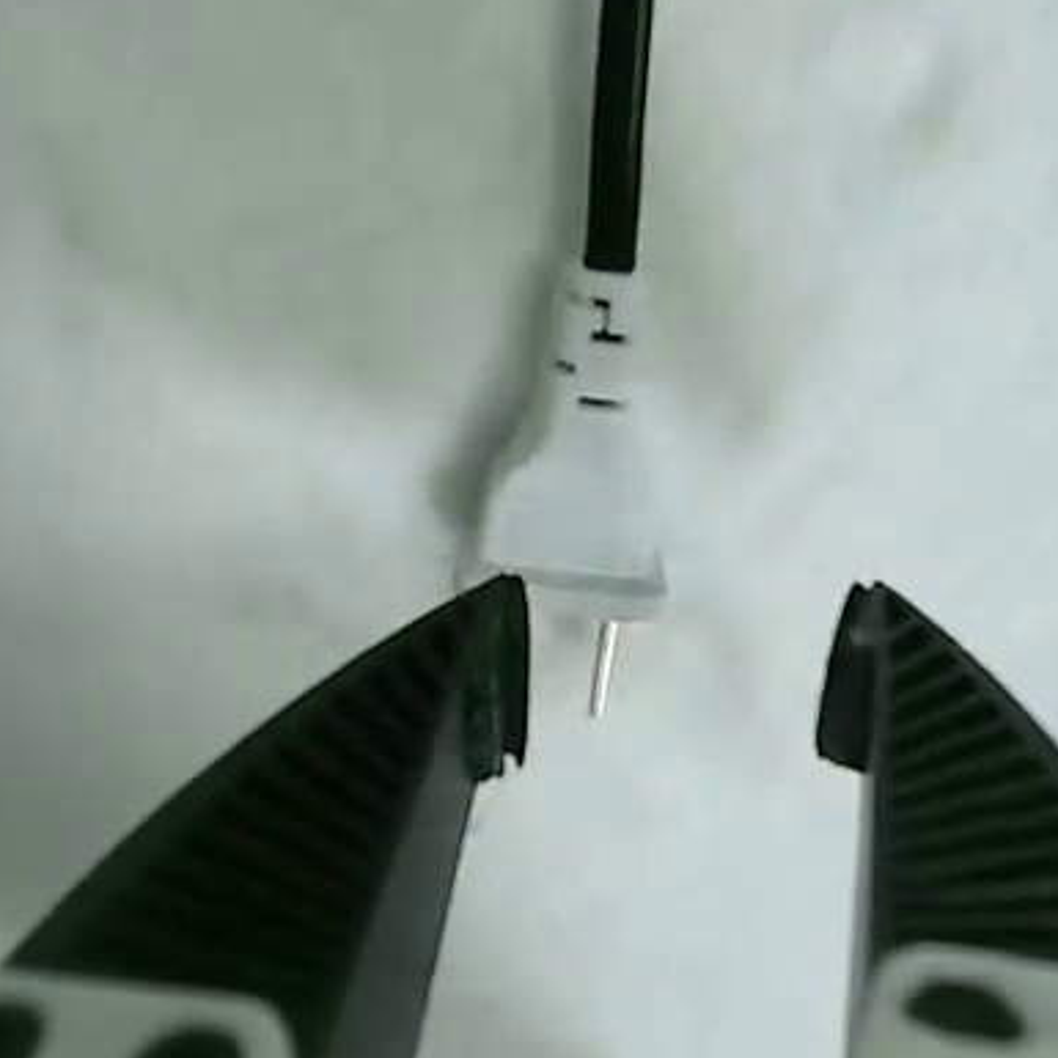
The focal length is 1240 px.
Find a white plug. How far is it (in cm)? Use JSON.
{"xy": [572, 518], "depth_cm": 14.0}
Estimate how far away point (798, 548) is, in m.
0.144
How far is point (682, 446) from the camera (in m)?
0.139
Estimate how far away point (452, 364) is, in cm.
13.6
